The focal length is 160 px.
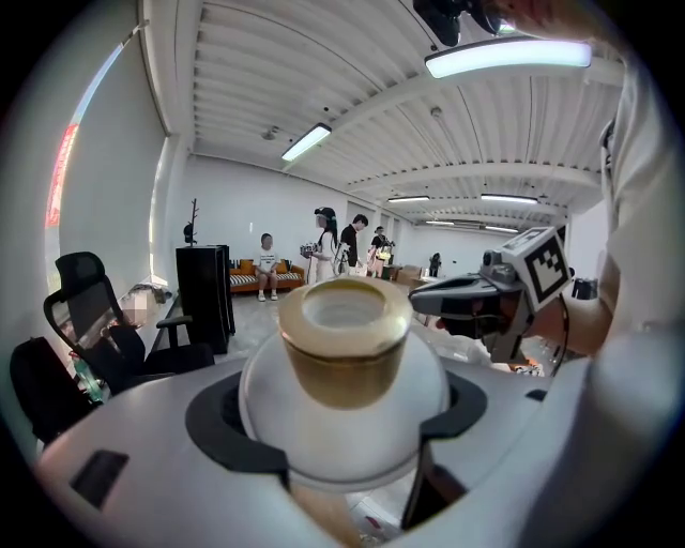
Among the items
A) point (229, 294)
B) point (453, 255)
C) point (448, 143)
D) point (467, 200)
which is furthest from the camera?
point (453, 255)

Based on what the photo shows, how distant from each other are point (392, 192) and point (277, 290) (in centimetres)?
434.2

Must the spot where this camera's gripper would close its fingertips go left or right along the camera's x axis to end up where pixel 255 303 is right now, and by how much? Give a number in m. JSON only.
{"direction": "left", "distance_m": 1.640}

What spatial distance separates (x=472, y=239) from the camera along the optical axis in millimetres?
5476

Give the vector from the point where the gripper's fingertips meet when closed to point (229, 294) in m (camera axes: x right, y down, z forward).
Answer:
(-1.349, 0.206, 1.564)

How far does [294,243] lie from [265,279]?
142.8 cm

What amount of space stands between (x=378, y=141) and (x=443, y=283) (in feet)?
10.094

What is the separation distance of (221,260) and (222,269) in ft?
0.310

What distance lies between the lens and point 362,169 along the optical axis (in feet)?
11.423

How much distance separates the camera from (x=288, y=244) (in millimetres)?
3997

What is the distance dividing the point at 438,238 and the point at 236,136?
735.7 centimetres

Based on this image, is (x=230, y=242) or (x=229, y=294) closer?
(x=229, y=294)

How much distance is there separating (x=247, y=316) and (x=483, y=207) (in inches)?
266.15

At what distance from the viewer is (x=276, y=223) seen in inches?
144.91

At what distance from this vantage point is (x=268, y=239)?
301.8cm

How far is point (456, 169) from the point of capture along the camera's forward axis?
2.410 metres

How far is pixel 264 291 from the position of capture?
134.16 inches

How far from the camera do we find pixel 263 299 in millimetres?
2959

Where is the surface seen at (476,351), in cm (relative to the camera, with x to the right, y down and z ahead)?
(135.9, 80.3, 127.5)

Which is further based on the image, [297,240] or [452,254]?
[452,254]

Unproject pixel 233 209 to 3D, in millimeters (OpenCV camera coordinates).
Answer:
(-2368, -1383, 2987)

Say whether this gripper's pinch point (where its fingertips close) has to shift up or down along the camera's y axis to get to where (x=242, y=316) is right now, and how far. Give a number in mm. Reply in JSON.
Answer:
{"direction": "down", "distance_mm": 625}

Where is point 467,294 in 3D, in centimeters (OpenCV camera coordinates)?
(14.3, 2.5, 16.0)

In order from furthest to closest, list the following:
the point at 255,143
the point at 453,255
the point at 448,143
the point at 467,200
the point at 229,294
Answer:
1. the point at 453,255
2. the point at 467,200
3. the point at 255,143
4. the point at 448,143
5. the point at 229,294

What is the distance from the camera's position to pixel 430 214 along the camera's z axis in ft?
19.127

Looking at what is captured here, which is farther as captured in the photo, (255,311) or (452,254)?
(452,254)

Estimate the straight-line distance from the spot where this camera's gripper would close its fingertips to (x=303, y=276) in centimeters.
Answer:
378.0
